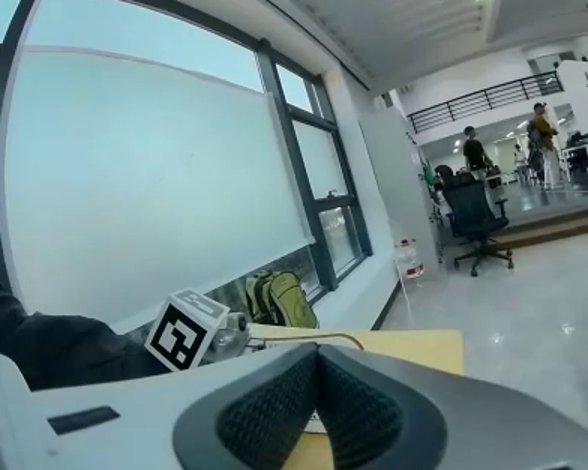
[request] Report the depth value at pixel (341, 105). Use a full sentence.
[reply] Pixel (341, 105) is at a depth of 2.24 m.
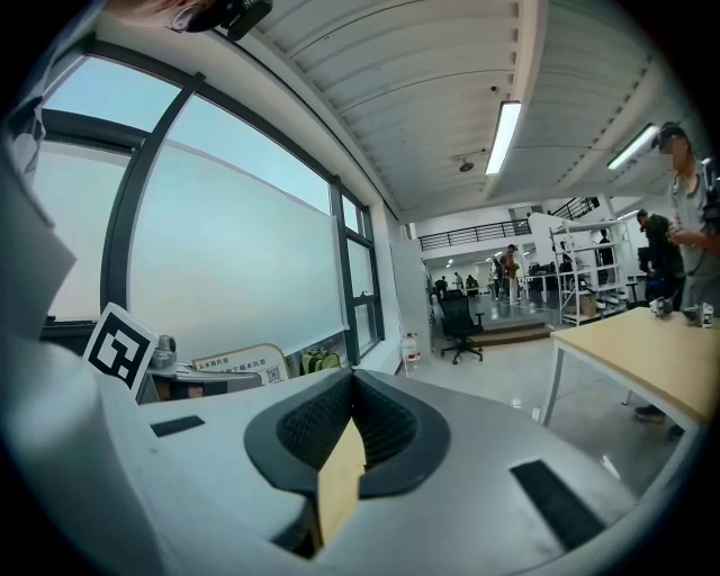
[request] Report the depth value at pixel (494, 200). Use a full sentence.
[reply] Pixel (494, 200) is at a depth of 2.61 m.
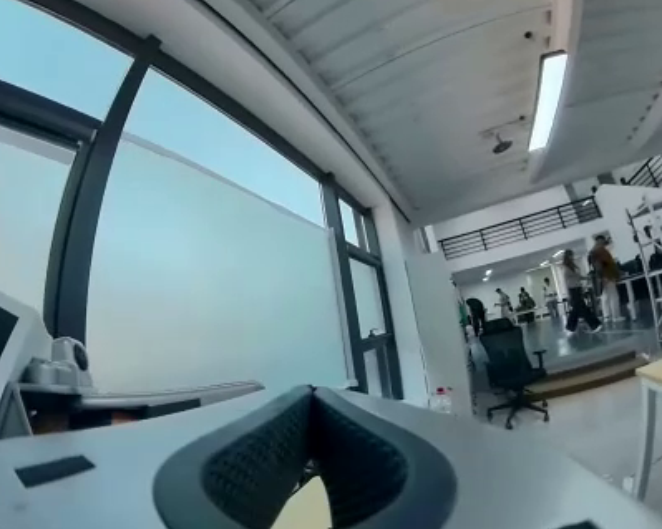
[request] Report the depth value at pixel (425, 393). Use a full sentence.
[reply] Pixel (425, 393) is at a depth of 2.21 m.
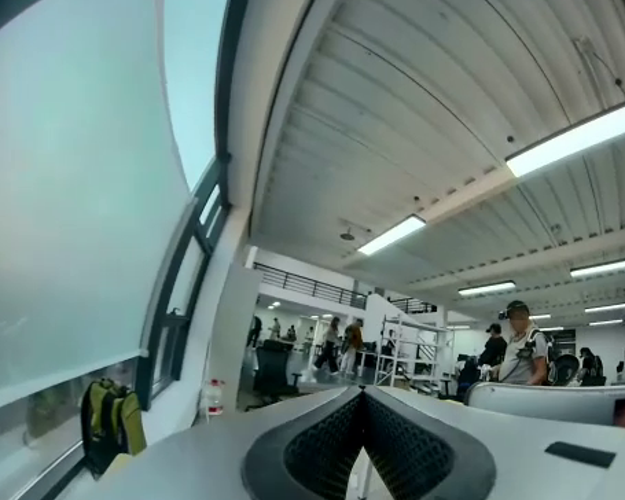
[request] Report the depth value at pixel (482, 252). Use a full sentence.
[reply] Pixel (482, 252) is at a depth of 2.55 m.
